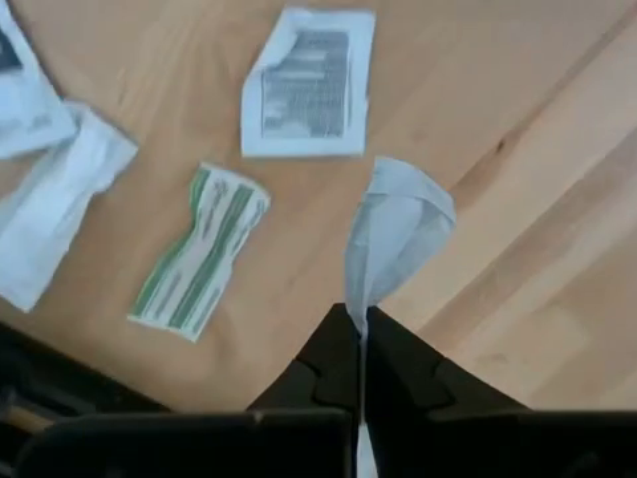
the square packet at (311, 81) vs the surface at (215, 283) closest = the square packet at (311, 81)
